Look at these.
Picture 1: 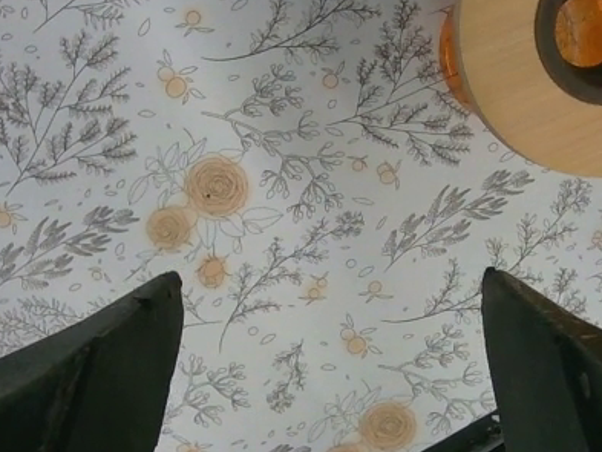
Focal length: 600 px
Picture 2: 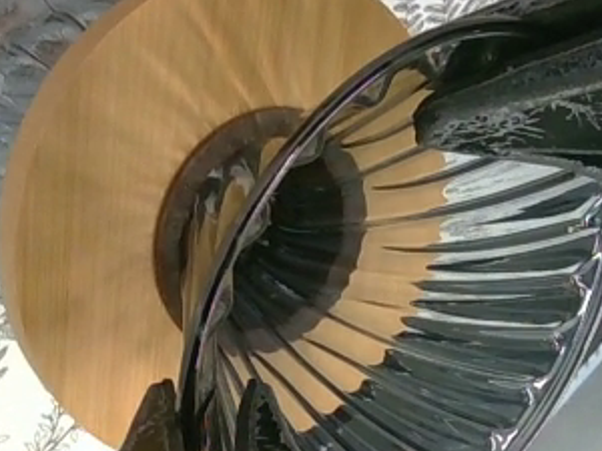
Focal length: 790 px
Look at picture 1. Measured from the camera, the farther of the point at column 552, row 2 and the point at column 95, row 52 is the point at column 95, row 52.
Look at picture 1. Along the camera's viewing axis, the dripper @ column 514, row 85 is 22.6 cm out.
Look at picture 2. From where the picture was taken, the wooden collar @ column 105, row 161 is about 15.4 cm away.
